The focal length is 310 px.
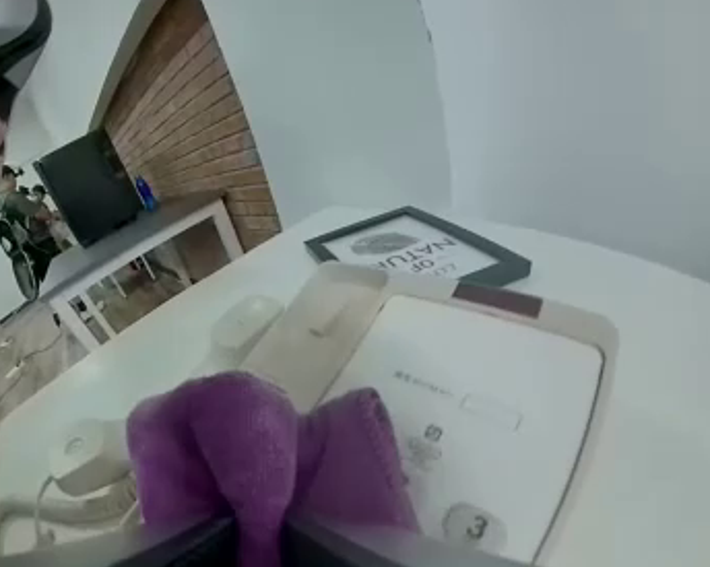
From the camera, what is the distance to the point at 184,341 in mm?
281

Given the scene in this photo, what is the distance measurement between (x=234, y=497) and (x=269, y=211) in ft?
3.633

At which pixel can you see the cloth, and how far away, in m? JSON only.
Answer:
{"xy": [256, 464], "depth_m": 0.085}

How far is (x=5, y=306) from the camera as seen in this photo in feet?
9.997

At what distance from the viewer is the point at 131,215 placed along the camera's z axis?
4.502ft

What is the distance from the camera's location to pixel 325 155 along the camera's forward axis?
1.709 ft

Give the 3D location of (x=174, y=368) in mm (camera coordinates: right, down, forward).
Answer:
(-164, 74, 246)

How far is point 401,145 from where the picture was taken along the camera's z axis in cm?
42.4

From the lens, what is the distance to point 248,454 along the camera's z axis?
0.284 ft

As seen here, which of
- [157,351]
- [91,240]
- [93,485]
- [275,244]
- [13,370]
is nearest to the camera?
[93,485]

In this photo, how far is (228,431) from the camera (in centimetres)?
8.9

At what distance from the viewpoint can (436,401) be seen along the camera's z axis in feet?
0.386

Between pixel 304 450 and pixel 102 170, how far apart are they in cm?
175.1

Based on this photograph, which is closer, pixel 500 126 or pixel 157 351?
pixel 157 351

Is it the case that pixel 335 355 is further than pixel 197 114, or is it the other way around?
pixel 197 114

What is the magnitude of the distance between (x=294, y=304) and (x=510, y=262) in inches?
7.91

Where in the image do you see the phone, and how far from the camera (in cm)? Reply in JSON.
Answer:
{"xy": [477, 378], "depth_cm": 12.0}

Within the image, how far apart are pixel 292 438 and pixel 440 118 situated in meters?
0.390

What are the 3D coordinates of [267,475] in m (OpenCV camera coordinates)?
(-0.026, 0.061, 0.085)
